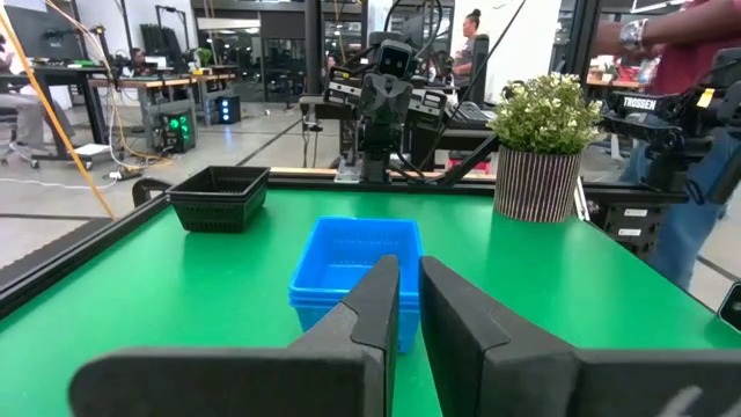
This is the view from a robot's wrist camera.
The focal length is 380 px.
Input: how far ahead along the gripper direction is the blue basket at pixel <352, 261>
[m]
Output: Still 0.300m.
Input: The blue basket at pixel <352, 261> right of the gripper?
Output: No
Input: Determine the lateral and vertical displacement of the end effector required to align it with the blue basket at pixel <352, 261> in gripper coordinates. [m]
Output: You'd move 0.036m to the left and 0.150m down.
